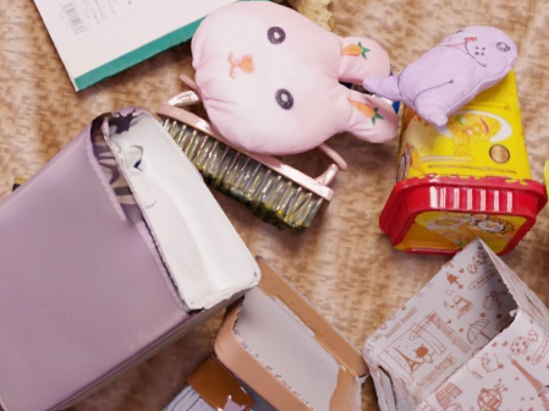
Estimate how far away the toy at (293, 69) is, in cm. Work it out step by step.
Edges: (194, 70), (391, 70)
Actual size across the line of sight ≈ 14.5 cm
Size in the image = 391 - 194 = 197 px
Focal length ≈ 1120 px
Depth = focal length × actual size / size in the image = 1120 × 14.5 / 197 = 82.4 cm
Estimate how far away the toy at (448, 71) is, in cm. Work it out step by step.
Edges: (383, 99), (508, 35)
Actual size across the line of sight ≈ 10.1 cm
Size in the image = √((508 - 383)² + (99 - 35)²) = 140 px
Depth = focal length × actual size / size in the image = 1120 × 10.1 / 140 = 80.8 cm
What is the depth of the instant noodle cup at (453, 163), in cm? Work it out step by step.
Edges: (510, 71), (509, 251)
Actual size across the line of sight ≈ 13.8 cm
Size in the image = √((510 - 509)² + (251 - 71)²) = 180 px
Depth = focal length × actual size / size in the image = 1120 × 13.8 / 180 = 85.9 cm
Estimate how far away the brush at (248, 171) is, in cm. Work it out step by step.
Edges: (156, 111), (331, 198)
Actual size across the line of sight ≈ 14.7 cm
Size in the image = √((331 - 156)² + (198 - 111)²) = 195 px
Depth = focal length × actual size / size in the image = 1120 × 14.7 / 195 = 84.4 cm
